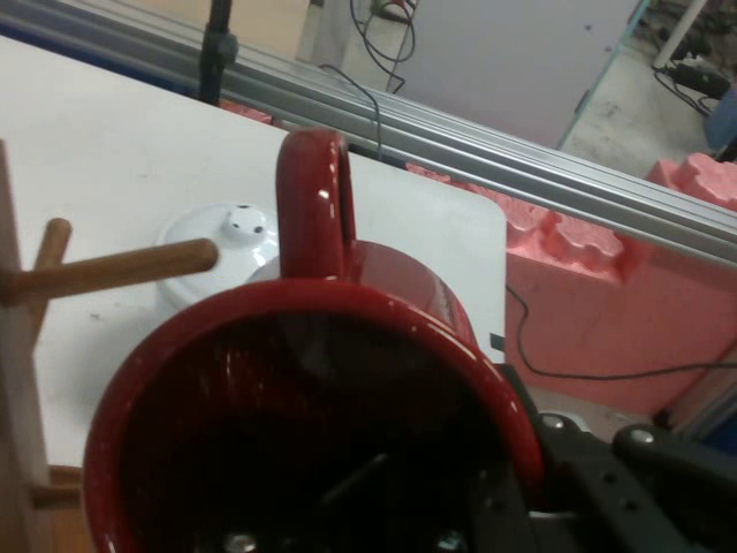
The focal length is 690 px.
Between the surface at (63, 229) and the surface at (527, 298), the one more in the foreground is the surface at (63, 229).
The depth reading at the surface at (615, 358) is 133 cm.
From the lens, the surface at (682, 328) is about 125 cm away.
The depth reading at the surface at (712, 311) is 122 cm.
